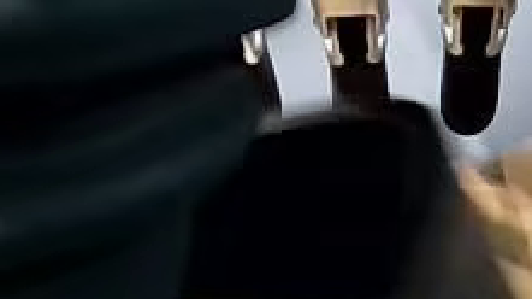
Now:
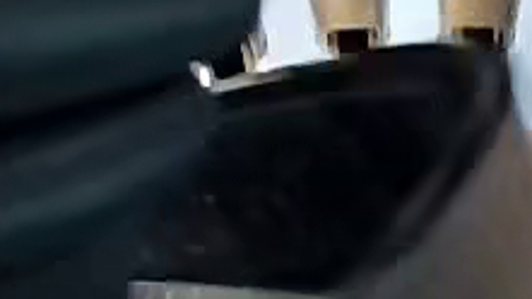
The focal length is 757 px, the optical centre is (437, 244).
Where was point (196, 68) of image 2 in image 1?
on the gripper
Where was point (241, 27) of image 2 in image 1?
on the gripper
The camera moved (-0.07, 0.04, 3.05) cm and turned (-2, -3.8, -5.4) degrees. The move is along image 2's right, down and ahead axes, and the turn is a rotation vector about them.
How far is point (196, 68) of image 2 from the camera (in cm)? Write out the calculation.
Match in image 1: it moves with the camera, so can't triangulate
Depth by eye ≈ 6.4 cm
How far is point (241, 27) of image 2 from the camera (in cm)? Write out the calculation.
Match in image 1: it moves with the camera, so can't triangulate
Depth by eye ≈ 6.5 cm
